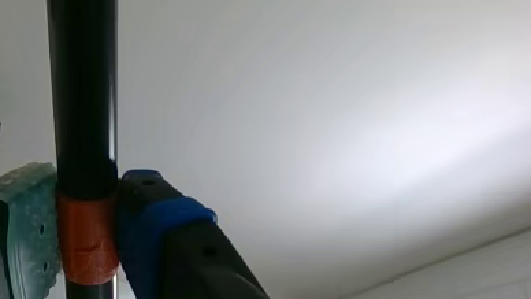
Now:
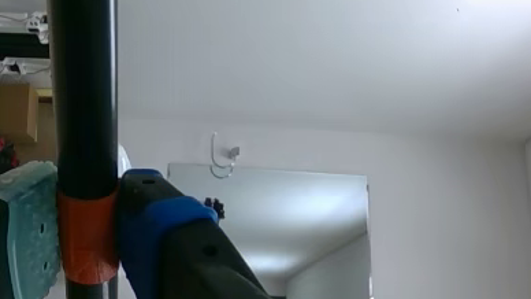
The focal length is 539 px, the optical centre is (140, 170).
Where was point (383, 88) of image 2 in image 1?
[229, 231]
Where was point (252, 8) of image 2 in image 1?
[135, 135]
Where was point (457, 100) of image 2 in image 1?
[285, 257]
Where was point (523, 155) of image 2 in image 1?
out of view
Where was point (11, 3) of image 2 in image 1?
out of view
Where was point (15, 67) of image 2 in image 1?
out of view
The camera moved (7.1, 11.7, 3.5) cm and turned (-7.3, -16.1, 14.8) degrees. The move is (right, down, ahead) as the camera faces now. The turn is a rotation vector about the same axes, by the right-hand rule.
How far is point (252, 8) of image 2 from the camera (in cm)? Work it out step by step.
In image 1: (135, 135)
Lens distortion: small
With the camera's turn undone = (135, 135) rotated by (7.3, 16.1, -14.8) degrees = (271, 45)
Shift in y = 45 - 8 = 37 px
Pixels from centre = 45 - 170 = -125 px
Depth = (focal length × move down - pixels from centre × move ahead) / shift = (539 × 11.7 - (-125) × 3.5) / 37 = (6306.3 - (-437.5)) / 37 = 6743.8 / 37 = 182.3 cm
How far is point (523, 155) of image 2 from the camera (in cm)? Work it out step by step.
In image 1: out of view, so can't triangulate
Depth ≈ 243.6 cm
